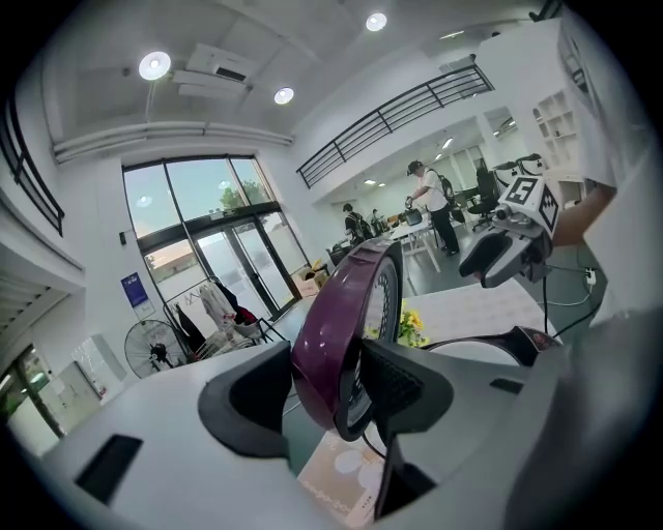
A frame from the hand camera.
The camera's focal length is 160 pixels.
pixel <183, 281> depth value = 2.14 m
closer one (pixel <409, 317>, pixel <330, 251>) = pixel <409, 317>
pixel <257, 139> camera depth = 3.71 m
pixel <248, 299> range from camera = 3.02 m
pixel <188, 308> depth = 2.01 m
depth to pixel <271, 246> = 3.80 m
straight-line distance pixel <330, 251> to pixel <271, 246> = 1.61 m
